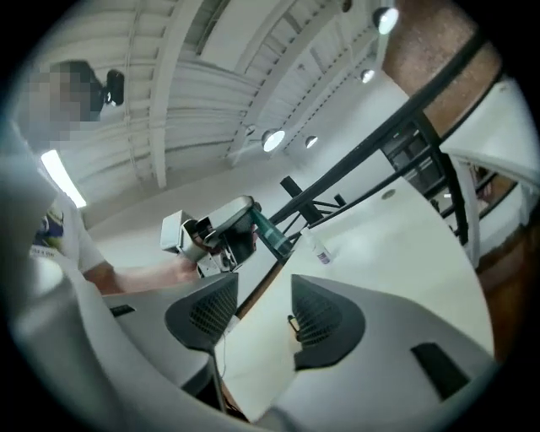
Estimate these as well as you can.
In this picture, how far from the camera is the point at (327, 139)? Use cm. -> 456.3
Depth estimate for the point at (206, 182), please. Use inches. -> 108.7
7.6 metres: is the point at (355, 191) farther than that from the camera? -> No.
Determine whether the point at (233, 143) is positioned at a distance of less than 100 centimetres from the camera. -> No.
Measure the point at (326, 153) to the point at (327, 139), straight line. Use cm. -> 56.9
